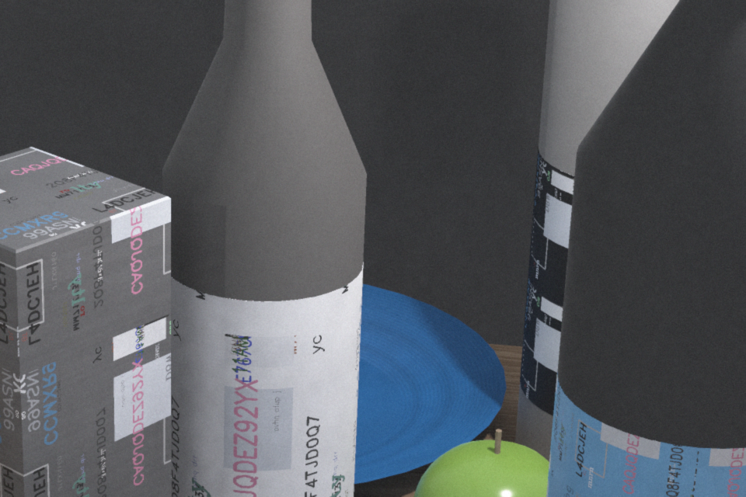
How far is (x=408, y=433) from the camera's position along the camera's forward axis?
88.9cm

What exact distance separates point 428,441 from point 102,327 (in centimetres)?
26.5

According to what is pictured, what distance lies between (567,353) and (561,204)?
21.2 centimetres

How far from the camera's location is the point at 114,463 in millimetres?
667

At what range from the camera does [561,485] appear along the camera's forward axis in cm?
61.8

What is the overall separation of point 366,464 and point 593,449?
0.266m

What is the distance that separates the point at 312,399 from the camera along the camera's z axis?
0.701 meters

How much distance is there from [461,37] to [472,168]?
9.5cm

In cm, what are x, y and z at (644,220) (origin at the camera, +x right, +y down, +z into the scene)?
(8.1, -0.8, 56.0)

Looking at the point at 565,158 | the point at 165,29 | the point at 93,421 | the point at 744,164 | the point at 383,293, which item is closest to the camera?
the point at 744,164

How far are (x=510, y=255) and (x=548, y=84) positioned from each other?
0.538 m

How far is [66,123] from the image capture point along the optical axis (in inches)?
52.76

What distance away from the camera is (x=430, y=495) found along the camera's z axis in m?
0.758

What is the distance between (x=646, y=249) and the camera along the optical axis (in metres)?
0.562

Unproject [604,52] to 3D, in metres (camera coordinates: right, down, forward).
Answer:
(0.095, -0.081, 0.772)

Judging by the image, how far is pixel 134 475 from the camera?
0.677 metres

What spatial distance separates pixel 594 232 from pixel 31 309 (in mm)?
185

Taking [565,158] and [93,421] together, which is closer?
[93,421]

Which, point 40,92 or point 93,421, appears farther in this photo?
point 40,92

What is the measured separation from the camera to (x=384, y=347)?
0.975 meters

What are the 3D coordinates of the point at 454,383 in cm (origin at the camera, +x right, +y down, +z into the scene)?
(4.1, 6.7, 93.0)

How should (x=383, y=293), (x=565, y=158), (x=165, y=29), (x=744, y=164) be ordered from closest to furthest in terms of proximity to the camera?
(x=744, y=164)
(x=565, y=158)
(x=383, y=293)
(x=165, y=29)

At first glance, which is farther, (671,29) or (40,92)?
(40,92)
